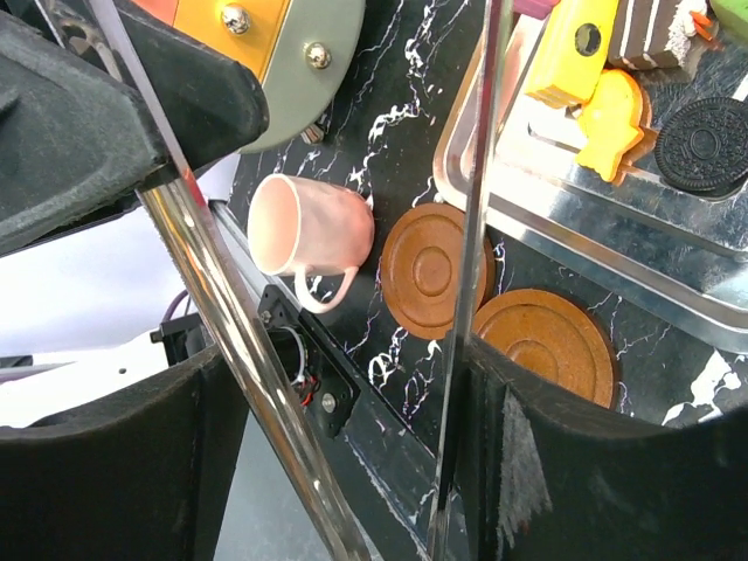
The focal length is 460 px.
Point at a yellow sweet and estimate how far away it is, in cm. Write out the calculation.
Position in the image: (609, 119)
Opposite edges: (582, 107), (640, 141)
Apparent size = √((640 - 582)² + (141 - 107)²) = 67 px
Real size ≈ 3.8 cm
Depth = focal length × real size / apparent size = 460 × 3.8 / 67 = 26.1 cm
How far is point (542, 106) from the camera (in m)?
0.308
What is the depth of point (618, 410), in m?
0.273
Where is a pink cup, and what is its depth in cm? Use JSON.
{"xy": [310, 227], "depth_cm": 37.2}
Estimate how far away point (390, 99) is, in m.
0.418
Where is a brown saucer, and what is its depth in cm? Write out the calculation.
Position in the image: (422, 251)
Opposite edges: (413, 333), (427, 204)
Apparent size = √((427 - 413)² + (333 - 204)²) = 130 px
Real size ≈ 10.5 cm
Depth = focal length × real size / apparent size = 460 × 10.5 / 130 = 37.2 cm
